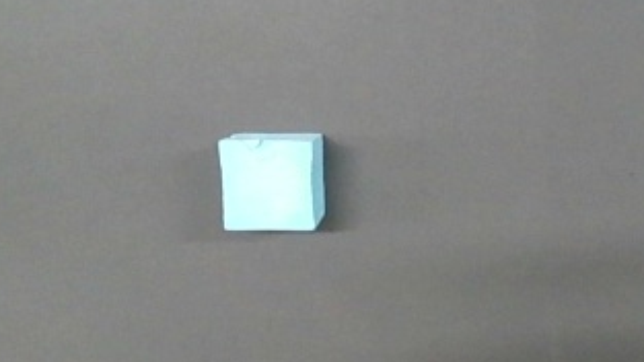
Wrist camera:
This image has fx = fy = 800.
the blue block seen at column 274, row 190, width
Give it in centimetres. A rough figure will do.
7 centimetres
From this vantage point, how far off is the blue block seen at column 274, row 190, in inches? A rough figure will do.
21 inches
